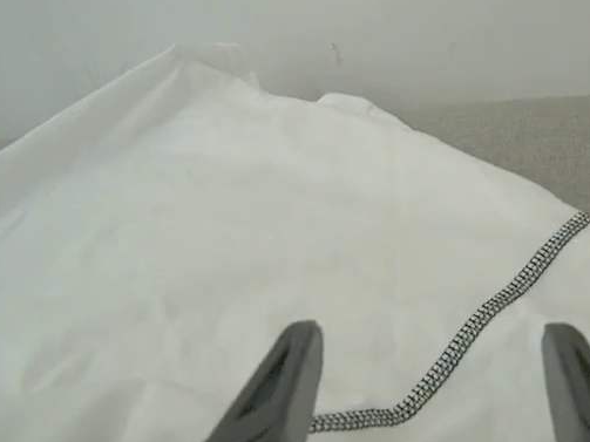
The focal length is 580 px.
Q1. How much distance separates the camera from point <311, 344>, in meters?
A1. I'd estimate 0.100 meters.

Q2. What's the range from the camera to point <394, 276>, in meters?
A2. Close to 0.235 meters.

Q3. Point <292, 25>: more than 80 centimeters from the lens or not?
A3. no

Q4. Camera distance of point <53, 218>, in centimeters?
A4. It's 35.9 centimeters away.

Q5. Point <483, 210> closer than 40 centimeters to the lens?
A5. yes

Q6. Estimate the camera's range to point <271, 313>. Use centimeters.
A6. Its depth is about 23.9 centimeters.

